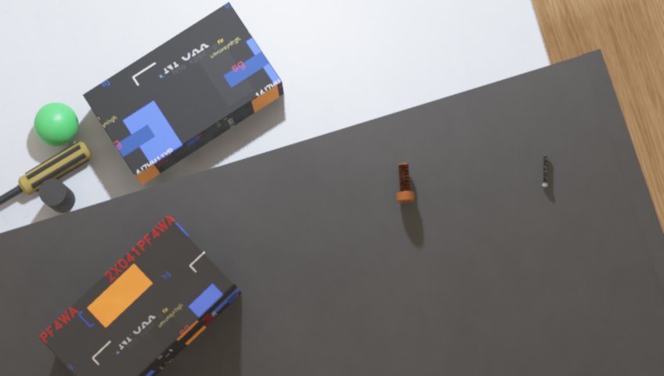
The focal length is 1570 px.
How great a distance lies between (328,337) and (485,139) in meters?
0.182

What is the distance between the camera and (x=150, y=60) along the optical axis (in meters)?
1.490

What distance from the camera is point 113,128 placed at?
4.858ft

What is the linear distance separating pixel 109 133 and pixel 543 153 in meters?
0.501

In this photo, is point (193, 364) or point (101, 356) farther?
point (193, 364)

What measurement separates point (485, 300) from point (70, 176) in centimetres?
56.0

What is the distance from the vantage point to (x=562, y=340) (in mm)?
1114

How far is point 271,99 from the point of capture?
1534 mm

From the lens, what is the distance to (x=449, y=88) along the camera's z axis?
1.546 m

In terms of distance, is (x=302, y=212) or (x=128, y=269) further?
(x=302, y=212)

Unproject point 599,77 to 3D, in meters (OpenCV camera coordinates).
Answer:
(0.194, -0.080, 1.141)

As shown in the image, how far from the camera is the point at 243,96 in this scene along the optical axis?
4.871 feet

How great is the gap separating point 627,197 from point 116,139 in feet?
1.791

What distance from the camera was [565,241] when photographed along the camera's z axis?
1.125 metres

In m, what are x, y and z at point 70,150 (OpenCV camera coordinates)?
(-0.252, -0.037, 1.518)

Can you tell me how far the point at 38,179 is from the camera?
151.4cm

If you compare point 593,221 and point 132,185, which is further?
point 132,185
